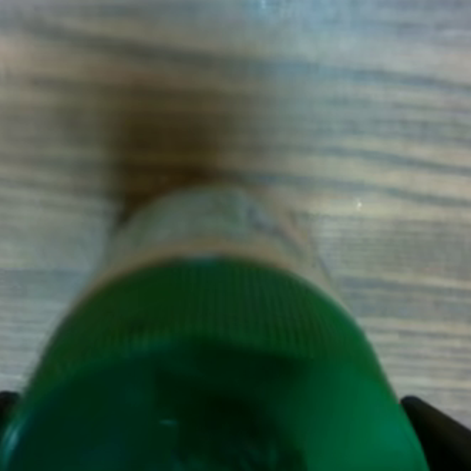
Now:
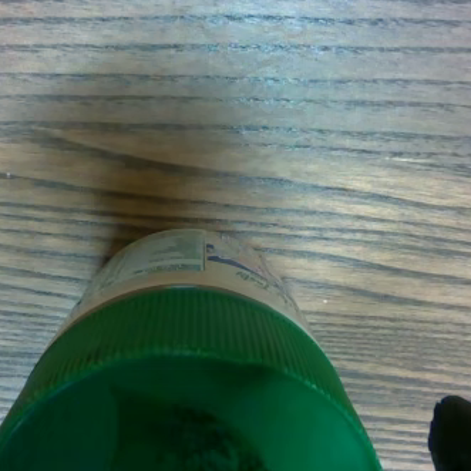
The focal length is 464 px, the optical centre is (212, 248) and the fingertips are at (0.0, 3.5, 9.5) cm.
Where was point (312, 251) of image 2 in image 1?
[344, 147]
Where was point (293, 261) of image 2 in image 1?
[324, 160]
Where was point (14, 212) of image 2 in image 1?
[13, 118]
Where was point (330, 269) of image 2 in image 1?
[365, 168]
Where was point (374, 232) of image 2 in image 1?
[416, 123]
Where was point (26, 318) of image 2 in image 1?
[34, 234]
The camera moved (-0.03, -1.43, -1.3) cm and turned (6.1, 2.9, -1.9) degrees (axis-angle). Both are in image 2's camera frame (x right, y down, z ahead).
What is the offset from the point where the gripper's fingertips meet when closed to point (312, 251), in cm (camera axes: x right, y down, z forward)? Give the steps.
Match in image 1: (344, 147)
Lens distortion: small
Corrected for the turn = (344, 147) rotated by (-6.1, -2.9, 1.9) degrees = (319, 203)
Disparity in y = 203 − 251 = -48 px
Pixels from centre = 203 − 248 = -45 px
Depth = (focal length × move down − pixels from centre × move ahead) ÷ disparity = (464 × (-1.43) − (-45) × (-1.3)) ÷ (-48) = (-663.52 − 58.5) ÷ (-48) = -722.02 ÷ (-48) = 15.0 cm
Right of the camera = (x − centre x) × depth ÷ focal length = (312 − 212) × 15.0 ÷ 464 = 3.2 cm
Down from the camera = (y − centre y) × depth ÷ focal length = (251 − 248) × 15.0 ÷ 464 = 0.1 cm
Offset = (right, down, depth) − fingertips = (3.2, 0.1, 15.0) − (0.0, 3.5, 9.5) = (3.2, -3.4, 5.5) cm
Would the fingertips close on that exact spot? no
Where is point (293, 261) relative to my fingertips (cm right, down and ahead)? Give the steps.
Match in image 1: (324, 160)
Lens distortion: small
Corrected for the turn = (324, 160) rotated by (-6.1, -2.9, 1.9) degrees = (300, 214)
Disparity in y = 214 − 261 = -47 px
Pixels from centre = 214 − 248 = -34 px
Depth = (focal length × move down − pixels from centre × move ahead) ÷ disparity = (464 × (-1.43) − (-34) × (-1.3)) ÷ (-47) = (-663.52 − 44.2) ÷ (-47) = -707.72 ÷ (-47) = 15.1 cm
Right of the camera = (x − centre x) × depth ÷ focal length = (293 − 212) × 15.1 ÷ 464 = 2.6 cm
Down from the camera = (y − centre y) × depth ÷ focal length = (261 − 248) × 15.1 ÷ 464 = 0.4 cm
Offset = (right, down, depth) − fingertips = (2.6, 0.4, 15.1) − (0.0, 3.5, 9.5) = (2.6, -3.1, 5.6) cm
Would the fingertips close on that exact spot? no
